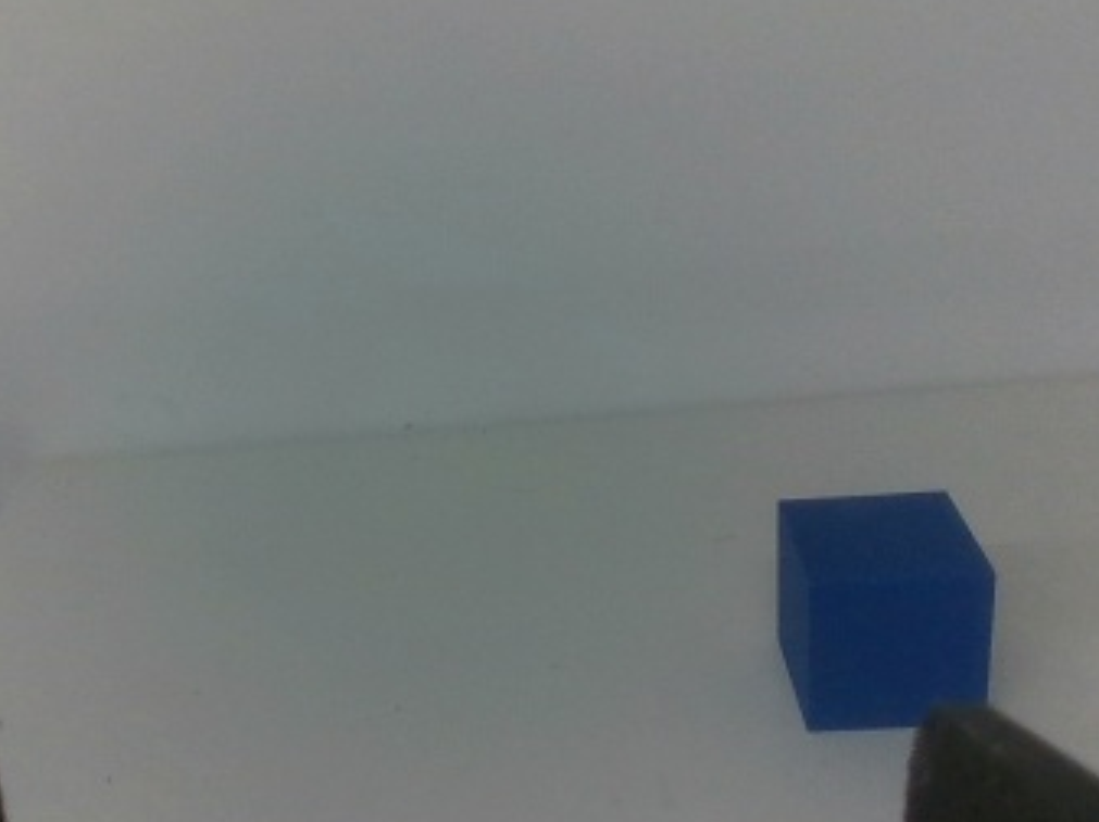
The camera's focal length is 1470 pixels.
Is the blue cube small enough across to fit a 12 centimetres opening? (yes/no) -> Yes
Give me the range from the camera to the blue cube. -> Approximately 39.8 centimetres
